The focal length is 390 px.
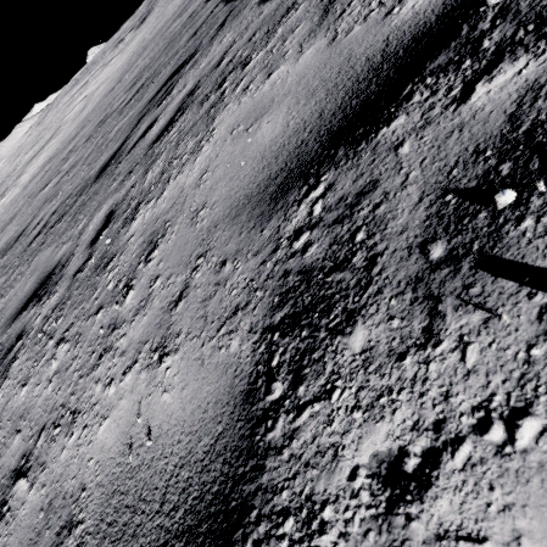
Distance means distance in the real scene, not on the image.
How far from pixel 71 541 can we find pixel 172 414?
60cm

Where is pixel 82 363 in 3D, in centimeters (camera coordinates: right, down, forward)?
(-110, 51, 216)

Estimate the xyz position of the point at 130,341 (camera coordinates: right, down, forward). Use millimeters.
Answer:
(-707, 334, 1879)

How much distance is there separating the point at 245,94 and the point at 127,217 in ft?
4.41

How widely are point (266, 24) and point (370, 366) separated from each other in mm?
3559

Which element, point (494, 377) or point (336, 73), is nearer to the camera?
point (494, 377)

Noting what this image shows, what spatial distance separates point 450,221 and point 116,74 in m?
20.8

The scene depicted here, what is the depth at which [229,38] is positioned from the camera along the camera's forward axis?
4.49m

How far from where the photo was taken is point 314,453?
3.03 feet

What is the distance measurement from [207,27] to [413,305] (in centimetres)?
771

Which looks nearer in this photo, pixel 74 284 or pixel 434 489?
pixel 434 489

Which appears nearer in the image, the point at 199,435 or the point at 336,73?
the point at 199,435

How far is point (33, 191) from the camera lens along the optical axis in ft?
38.6

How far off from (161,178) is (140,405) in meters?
1.96

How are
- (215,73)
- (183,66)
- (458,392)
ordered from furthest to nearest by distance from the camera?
(183,66), (215,73), (458,392)

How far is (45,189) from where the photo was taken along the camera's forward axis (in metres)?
9.83

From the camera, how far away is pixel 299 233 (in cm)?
140

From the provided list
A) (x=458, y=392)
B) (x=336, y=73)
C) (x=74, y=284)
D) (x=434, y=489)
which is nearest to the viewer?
(x=434, y=489)

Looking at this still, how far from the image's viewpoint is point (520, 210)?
2.93 ft

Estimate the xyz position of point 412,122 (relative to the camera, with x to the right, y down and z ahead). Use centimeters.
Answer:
(45, -49, 129)

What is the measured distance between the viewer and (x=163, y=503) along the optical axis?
3.83 ft

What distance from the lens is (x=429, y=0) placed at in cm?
161

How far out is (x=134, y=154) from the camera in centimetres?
452
